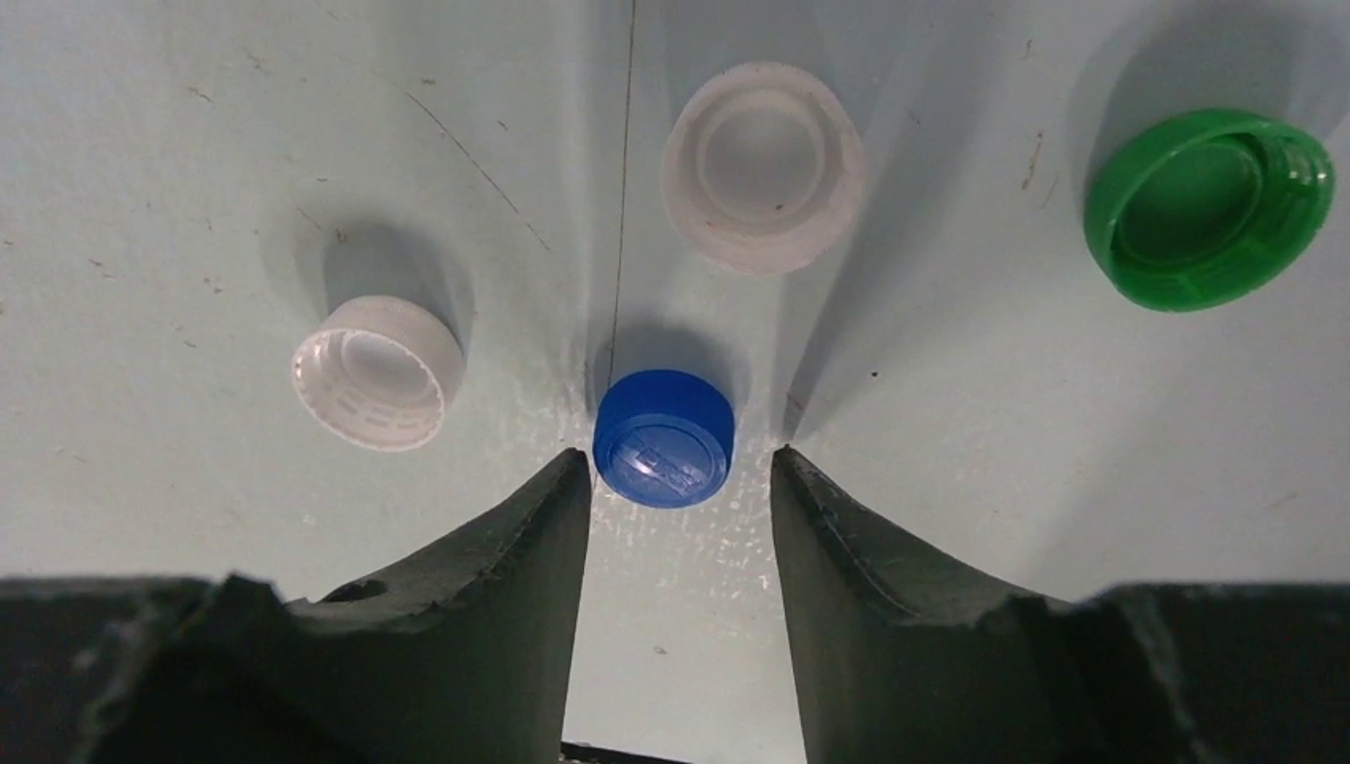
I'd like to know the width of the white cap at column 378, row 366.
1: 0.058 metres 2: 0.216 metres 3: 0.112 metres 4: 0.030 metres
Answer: 4: 0.030 metres
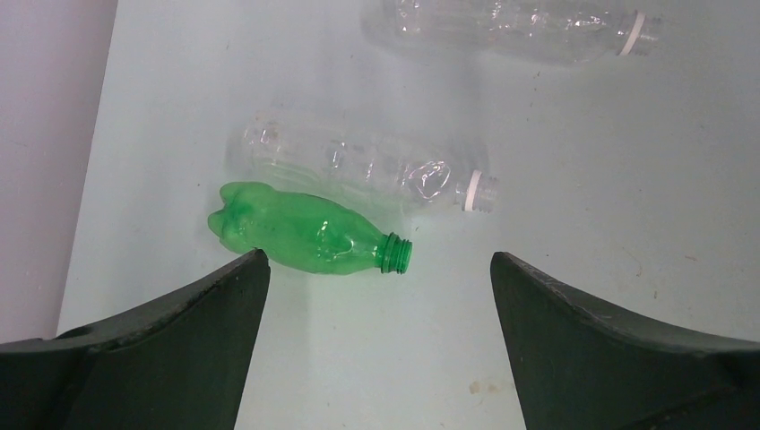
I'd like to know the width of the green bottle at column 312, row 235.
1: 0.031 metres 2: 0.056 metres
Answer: 2: 0.056 metres
